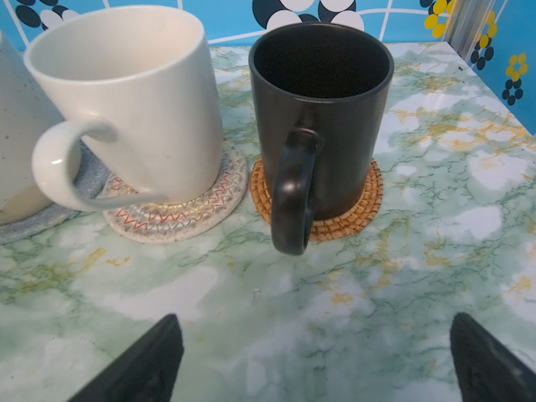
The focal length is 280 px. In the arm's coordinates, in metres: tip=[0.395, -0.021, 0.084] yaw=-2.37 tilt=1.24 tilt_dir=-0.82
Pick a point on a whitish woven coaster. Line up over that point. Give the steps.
Whitish woven coaster: pixel (175, 216)
Spot straight below the gripper: (302, 376)
Error right in the picture ≈ -0.093 m
Error up in the picture ≈ 0.085 m
Picture right, in the arm's axes = (cos(yaw), sin(yaw)) = (cos(-2.37), sin(-2.37)) = (-0.717, -0.697)
Picture up, in the arm's axes = (-sin(yaw), cos(yaw)) = (0.697, -0.717)
Move = error right * picture right + error up * picture up = -0.093 * (-0.717, -0.697) + 0.085 * (0.697, -0.717) = (0.126, 0.004) m
New position = tip + move = (0.395, -0.021) + (0.126, 0.004) = (0.521, -0.017) m
Distance to move = sqrt(0.126^2 + 0.004^2) = 0.126 m
Already lined up (within 0.02 m)? 0.126 >= 0.02, so no
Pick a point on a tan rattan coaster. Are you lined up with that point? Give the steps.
Tan rattan coaster: pixel (343, 221)
Spot straight below the gripper: (302, 376)
Error right in the picture ≈ 0.028 m
Error up in the picture ≈ 0.087 m
Picture right, in the arm's axes = (cos(yaw), sin(yaw)) = (cos(-2.37), sin(-2.37)) = (-0.717, -0.697)
Picture up, in the arm's axes = (-sin(yaw), cos(yaw)) = (0.697, -0.717)
Move = error right * picture right + error up * picture up = 0.028 * (-0.717, -0.697) + 0.087 * (0.697, -0.717) = (0.041, -0.082) m
New position = tip + move = (0.395, -0.021) + (0.041, -0.082) = (0.436, -0.103) m
Distance to move = sqrt(0.041^2 + (-0.082)^2) = 0.092 m
Lined up (within 0.02 m)? 0.092 >= 0.02, so no
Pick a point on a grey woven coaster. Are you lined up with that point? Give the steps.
Grey woven coaster: pixel (12, 225)
Spot straight below the gripper: (302, 376)
Error right in the picture ≈ -0.199 m
Error up in the picture ≈ 0.075 m
Picture right, in the arm's axes = (cos(yaw), sin(yaw)) = (cos(-2.37), sin(-2.37)) = (-0.717, -0.697)
Picture up, in the arm's axes = (-sin(yaw), cos(yaw)) = (0.697, -0.717)
Move = error right * picture right + error up * picture up = -0.199 * (-0.717, -0.697) + 0.075 * (0.697, -0.717) = (0.195, 0.085) m
New position = tip + move = (0.395, -0.021) + (0.195, 0.085) = (0.590, 0.064) m
Distance to move = sqrt(0.195^2 + 0.085^2) = 0.213 m
Lined up (within 0.02 m)? 0.213 >= 0.02, so no
